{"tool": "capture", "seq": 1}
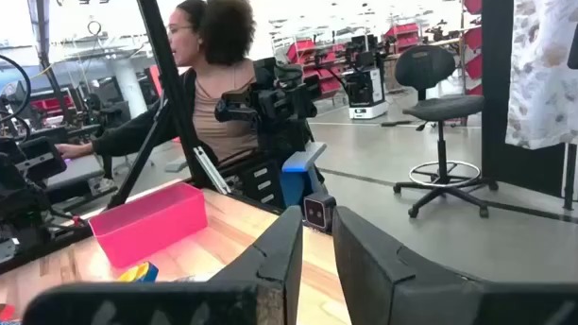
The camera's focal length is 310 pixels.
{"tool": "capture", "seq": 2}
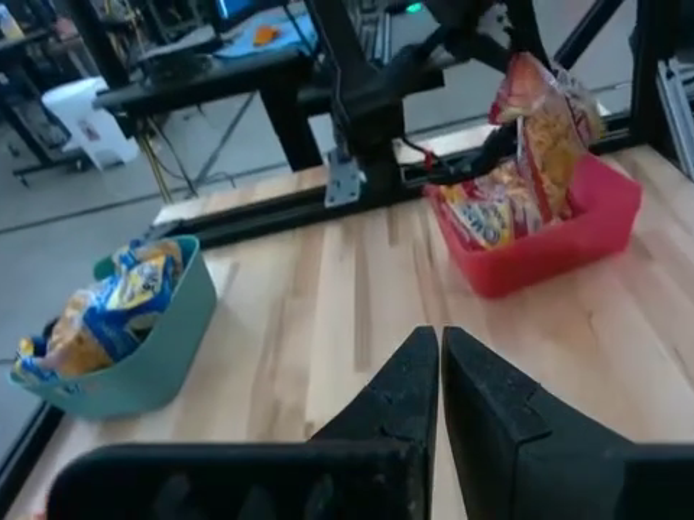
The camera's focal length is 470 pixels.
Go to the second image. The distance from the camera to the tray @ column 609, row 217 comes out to 16.3 inches.
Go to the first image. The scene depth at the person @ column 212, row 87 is 33.5 inches.
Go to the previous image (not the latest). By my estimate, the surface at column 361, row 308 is 3.0 inches from the camera.
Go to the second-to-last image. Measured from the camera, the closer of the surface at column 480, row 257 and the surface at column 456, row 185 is the surface at column 480, row 257.
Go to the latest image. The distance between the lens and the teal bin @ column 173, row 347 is 18.9 inches.
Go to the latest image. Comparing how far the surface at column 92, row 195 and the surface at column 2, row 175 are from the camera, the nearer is the surface at column 92, row 195.
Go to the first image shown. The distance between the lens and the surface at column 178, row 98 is 28.7 inches.
